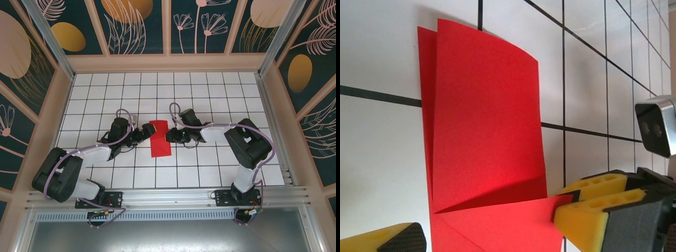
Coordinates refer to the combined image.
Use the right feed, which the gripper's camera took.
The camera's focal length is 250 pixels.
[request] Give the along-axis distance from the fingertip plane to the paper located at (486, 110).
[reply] 88 millimetres
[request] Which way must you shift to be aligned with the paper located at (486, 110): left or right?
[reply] left
